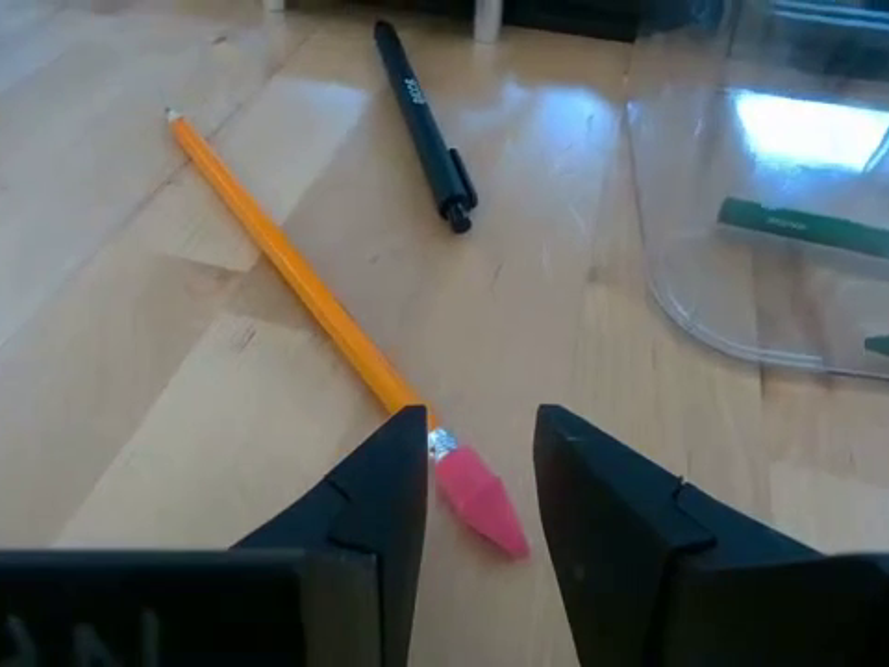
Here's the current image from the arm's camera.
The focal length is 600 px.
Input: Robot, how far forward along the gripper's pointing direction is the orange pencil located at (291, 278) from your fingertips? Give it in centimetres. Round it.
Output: ~7 centimetres
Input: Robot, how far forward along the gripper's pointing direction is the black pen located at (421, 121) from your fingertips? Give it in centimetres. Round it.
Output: ~13 centimetres
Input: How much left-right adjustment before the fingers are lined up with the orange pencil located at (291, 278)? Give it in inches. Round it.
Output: 2 inches to the left
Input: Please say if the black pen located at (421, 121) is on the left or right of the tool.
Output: left
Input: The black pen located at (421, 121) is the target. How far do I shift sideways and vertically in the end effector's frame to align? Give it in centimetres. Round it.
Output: 1 centimetre to the left, then 6 centimetres up
